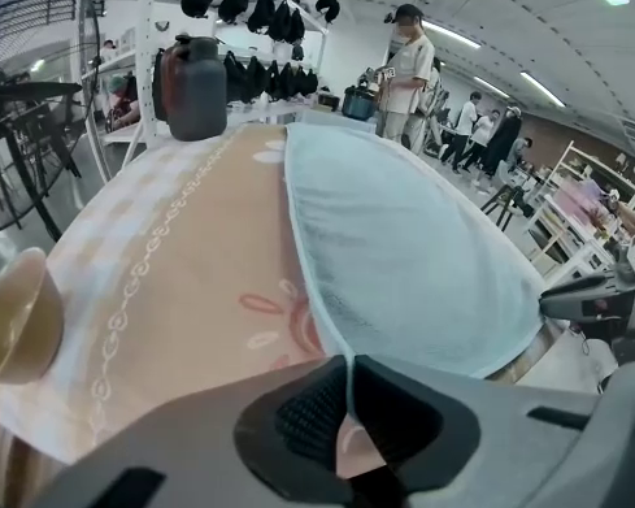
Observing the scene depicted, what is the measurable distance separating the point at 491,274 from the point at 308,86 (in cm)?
210.7

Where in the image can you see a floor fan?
[21,112]

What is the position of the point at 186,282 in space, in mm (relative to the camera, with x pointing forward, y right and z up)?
(148, -108, -23)

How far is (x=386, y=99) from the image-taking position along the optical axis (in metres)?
1.287

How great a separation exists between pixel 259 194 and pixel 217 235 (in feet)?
0.285

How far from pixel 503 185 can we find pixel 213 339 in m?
2.425

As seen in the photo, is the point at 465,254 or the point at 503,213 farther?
the point at 503,213

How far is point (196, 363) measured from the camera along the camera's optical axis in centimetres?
10.8

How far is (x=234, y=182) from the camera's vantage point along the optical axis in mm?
263

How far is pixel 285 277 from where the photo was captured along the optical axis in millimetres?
163

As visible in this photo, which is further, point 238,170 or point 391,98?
point 391,98

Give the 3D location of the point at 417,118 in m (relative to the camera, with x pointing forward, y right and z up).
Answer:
(1.386, 0.839, 1.208)

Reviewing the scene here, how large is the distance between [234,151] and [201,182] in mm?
130

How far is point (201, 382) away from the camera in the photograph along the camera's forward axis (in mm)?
100

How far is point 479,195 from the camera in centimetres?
273.1

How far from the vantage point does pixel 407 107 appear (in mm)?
1278

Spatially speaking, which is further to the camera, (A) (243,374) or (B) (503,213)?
(B) (503,213)

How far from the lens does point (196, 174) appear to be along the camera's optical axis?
0.270m

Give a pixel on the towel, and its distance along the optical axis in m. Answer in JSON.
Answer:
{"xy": [410, 241], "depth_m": 0.204}
